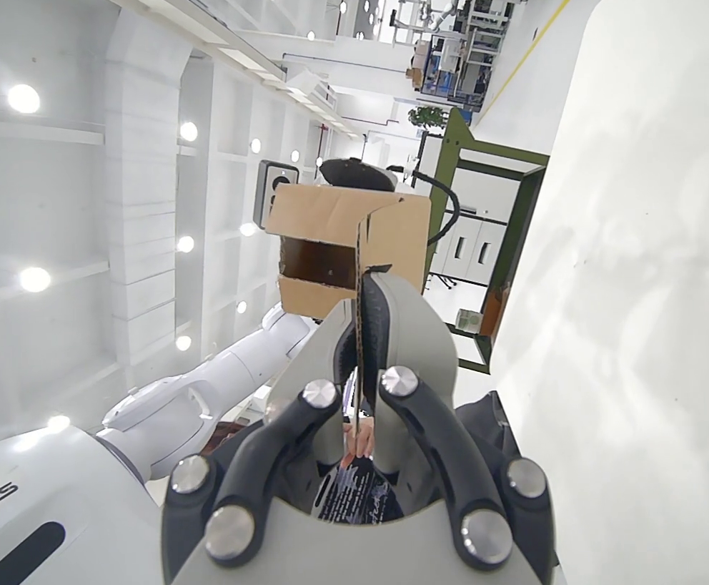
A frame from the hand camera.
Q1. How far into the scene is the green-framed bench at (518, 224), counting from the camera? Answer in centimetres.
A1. Approximately 119.2 cm

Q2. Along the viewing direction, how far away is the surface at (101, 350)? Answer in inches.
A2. Approximately 166.8 in

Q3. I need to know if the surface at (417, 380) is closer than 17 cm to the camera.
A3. Yes

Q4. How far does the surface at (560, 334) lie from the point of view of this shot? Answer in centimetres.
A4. Approximately 38.7 cm

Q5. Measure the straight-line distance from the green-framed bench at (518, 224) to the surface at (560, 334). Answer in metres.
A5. Approximately 0.919 m

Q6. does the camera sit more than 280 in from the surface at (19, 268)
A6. No

